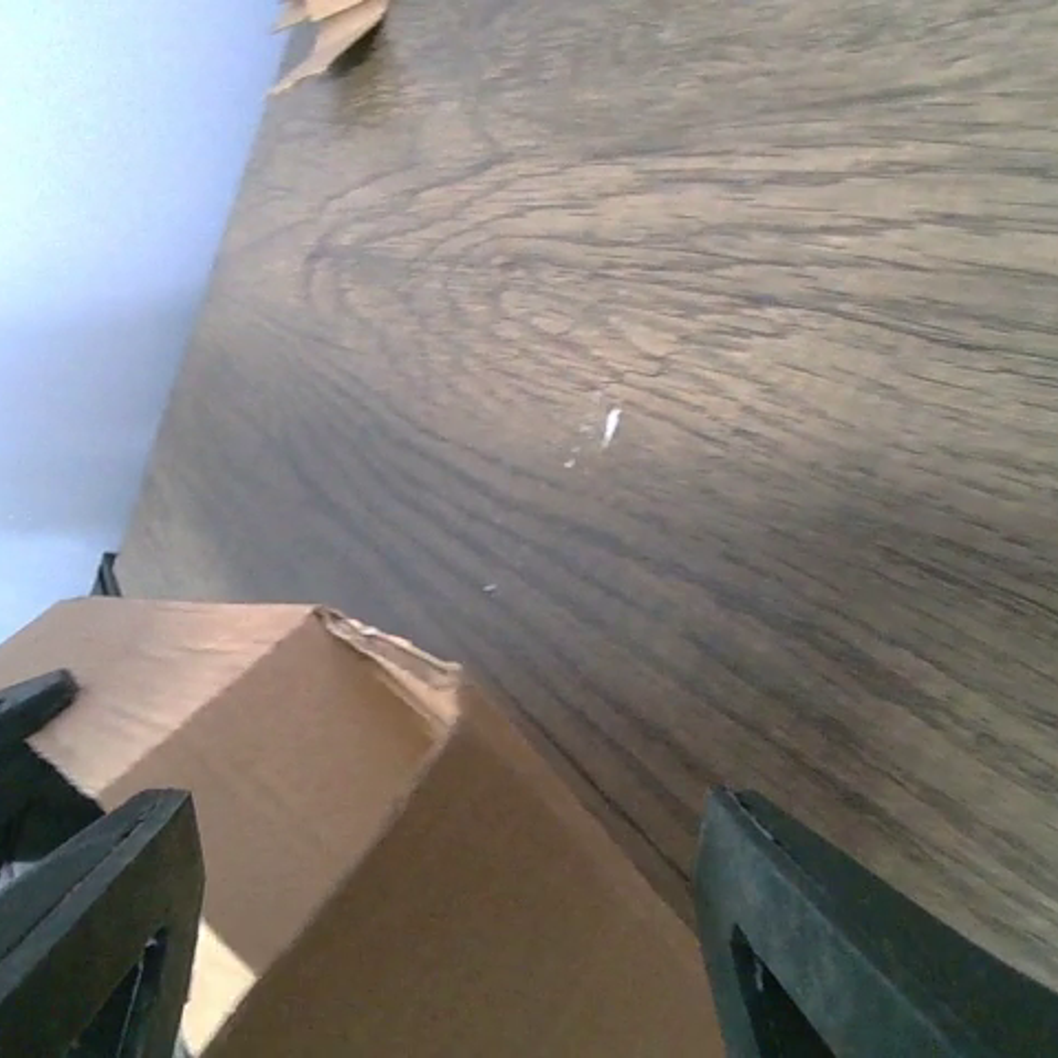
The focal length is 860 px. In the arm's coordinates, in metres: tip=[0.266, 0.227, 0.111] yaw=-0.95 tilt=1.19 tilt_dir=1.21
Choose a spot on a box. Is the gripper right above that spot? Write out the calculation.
Box: pixel (417, 898)
Going straight down, the gripper lands at: (924, 875)
Error right in the image: about -0.023 m
Error up in the image: about -0.005 m
Image right, in the arm's axes = (cos(yaw), sin(yaw)) = (cos(-0.95), sin(-0.95)) = (0.582, -0.813)
Image up, in the arm's axes = (-sin(yaw), cos(yaw)) = (0.813, 0.582)
Move = error right * image right + error up * image up = -0.023 * (0.582, -0.813) + (-0.005) * (0.813, 0.582) = (-0.017, 0.016) m
New position = tip + move = (0.266, 0.227) + (-0.017, 0.016) = (0.249, 0.243) m
Length of the move = sqrt((-0.017)^2 + 0.016^2) = 0.023 m
Lined up (within 0.02 m)? 0.023 >= 0.02, so no
